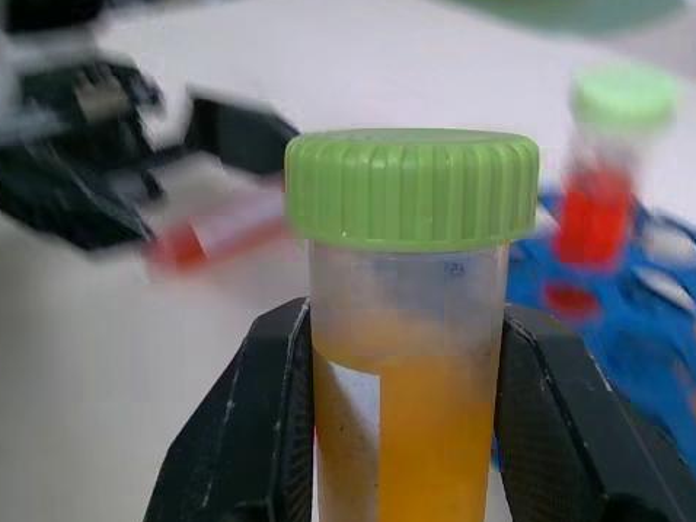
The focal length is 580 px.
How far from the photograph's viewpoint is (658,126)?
0.619ft

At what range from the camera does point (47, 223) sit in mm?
165

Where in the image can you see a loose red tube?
[216,238]

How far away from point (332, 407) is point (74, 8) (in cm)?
19.1

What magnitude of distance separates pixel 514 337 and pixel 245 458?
0.135ft

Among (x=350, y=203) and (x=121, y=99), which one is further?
(x=121, y=99)

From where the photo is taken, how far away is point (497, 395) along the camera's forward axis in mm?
86

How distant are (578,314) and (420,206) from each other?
0.569 ft

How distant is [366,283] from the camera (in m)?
0.072

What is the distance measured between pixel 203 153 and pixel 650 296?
194mm

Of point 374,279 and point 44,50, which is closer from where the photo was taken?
point 374,279

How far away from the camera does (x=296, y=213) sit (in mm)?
75

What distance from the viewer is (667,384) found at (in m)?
0.192

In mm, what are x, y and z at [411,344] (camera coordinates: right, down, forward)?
(8, 11, 74)

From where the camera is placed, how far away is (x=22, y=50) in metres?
0.202

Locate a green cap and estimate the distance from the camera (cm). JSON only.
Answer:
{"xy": [412, 193], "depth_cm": 6.7}

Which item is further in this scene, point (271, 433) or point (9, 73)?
point (9, 73)

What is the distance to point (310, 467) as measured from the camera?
7.6 cm

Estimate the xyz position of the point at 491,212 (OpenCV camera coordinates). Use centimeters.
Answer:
(1.7, -0.6, 7.0)
